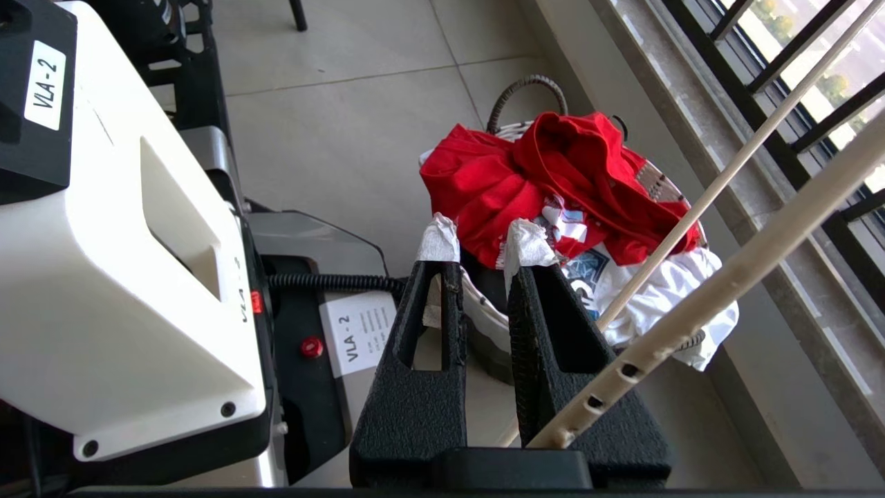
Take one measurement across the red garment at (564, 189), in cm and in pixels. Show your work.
Real size: about 27.2 cm
Edges: (429, 191), (644, 188)
Apparent size = sqrt((644 - 429)^2 + (191 - 188)^2) = 215 px
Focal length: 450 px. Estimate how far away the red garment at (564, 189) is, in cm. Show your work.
Distance from the camera = focal length * real size / apparent size = 450 * 27.2 / 215 = 56.9 cm
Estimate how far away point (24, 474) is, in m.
0.371
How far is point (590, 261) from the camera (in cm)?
59.1
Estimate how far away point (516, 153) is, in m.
0.601
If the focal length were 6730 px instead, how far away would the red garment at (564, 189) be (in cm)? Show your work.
Distance from the camera = focal length * real size / apparent size = 6730 * 27.2 / 215 = 851.4 cm
